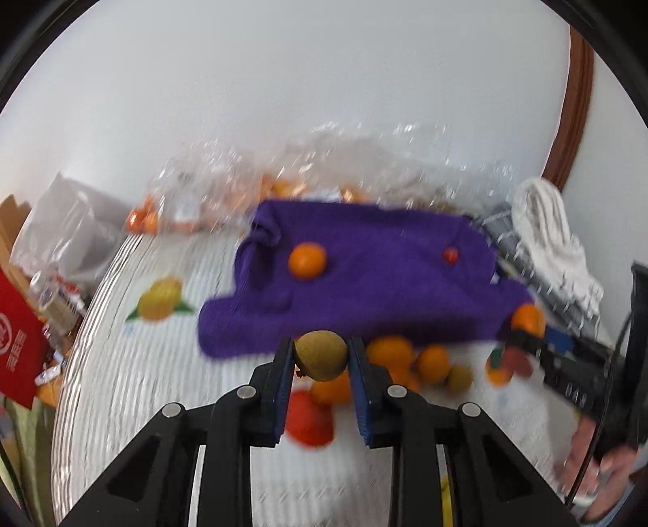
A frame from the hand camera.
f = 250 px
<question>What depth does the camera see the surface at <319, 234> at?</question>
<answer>33 centimetres</answer>
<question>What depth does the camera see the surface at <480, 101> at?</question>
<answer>32 centimetres</answer>
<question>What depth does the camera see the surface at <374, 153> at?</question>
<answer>37 centimetres</answer>
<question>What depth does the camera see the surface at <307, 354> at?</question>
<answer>11 centimetres</answer>
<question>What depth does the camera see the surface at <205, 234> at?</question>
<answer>31 centimetres</answer>
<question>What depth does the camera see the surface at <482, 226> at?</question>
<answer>37 centimetres</answer>
